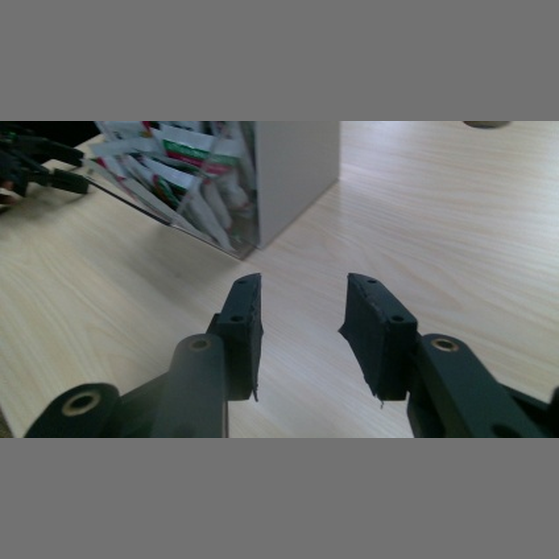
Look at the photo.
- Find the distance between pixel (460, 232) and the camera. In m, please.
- 0.233 m
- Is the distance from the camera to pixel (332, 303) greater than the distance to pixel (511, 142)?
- nope
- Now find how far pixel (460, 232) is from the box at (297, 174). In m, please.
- 0.144 m
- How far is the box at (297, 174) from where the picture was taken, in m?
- 0.248 m
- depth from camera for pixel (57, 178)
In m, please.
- 0.348 m
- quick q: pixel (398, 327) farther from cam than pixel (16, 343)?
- nope
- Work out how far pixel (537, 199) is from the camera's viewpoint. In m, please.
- 0.241 m
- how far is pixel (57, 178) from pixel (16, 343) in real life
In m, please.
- 0.215 m
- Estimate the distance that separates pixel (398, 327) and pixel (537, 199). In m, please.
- 0.266 m
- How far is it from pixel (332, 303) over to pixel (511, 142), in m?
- 0.270 m
